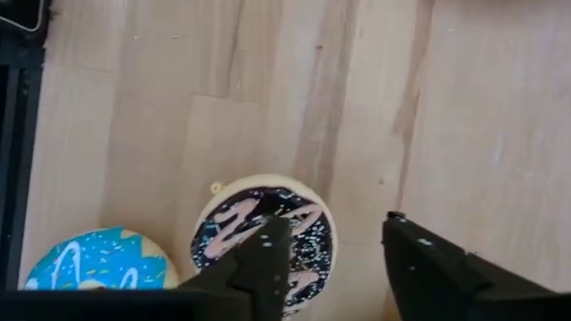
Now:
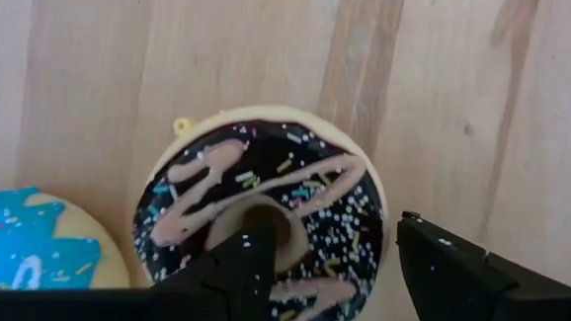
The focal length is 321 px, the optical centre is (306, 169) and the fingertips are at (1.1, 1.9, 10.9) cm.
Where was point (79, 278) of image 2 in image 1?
[158, 280]
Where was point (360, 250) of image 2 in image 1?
[320, 255]
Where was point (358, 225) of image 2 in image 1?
[319, 241]
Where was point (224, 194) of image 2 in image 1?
[246, 227]
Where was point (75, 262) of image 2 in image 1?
[155, 270]
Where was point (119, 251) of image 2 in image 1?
[172, 263]
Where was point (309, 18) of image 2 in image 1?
[288, 118]
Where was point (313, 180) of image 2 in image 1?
[294, 218]
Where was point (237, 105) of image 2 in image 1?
[247, 173]
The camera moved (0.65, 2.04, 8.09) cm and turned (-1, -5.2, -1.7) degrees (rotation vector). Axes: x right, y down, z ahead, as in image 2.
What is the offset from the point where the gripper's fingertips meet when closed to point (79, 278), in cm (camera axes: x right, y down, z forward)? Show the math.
Match in image 1: (158, 280)
Lens distortion: small
With the camera's turn undone = (158, 280) rotated by (1, 5.2, 1.7) degrees = (190, 266)
Shift in x = 190 - 79 = 111 px
Pixels from centre = 190 - 306 = -116 px
Depth = (focal length * move right - pixels from centre * move ahead) / shift = (321 * 0.65 - (-116) * 8.09) / 111 = (208.65 - (-938.44)) / 111 = 1147.09 / 111 = 10.3 cm
Right of the camera ≈ -7.4 cm
Down from the camera ≈ 3.6 cm
Offset = (right, down, depth) - fingertips = (-7.4, 3.6, 10.3) - (1.1, 1.9, 10.9) = (-8.5, 1.7, -0.6) cm
Between the fingers? no
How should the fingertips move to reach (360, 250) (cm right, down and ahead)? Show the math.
Match in image 1: (320, 255)
Lens distortion: small
With the camera's turn undone = (320, 255) rotated by (1, 5.2, 1.7) degrees = (347, 250)
Shift in x = 347 - 360 = -13 px
Pixels from centre = 347 - 306 = 41 px
Depth = (focal length * move right - pixels from centre * move ahead) / shift = (321 * 0.65 - 41 * 8.09) / (-13) = (208.65 - 331.69) / (-13) = -123.04 / (-13) = 9.5 cm
Right of the camera = (x - centre x) * depth / focal length = (360 - 306) * 9.5 / 321 = 1.6 cm
Down from the camera = (y - centre y) * depth / focal length = (250 - 169) * 9.5 / 321 = 2.4 cm
Offset = (right, down, depth) - fingertips = (1.6, 2.4, 9.5) - (1.1, 1.9, 10.9) = (0.5, 0.5, -1.4) cm
Between the fingers? yes
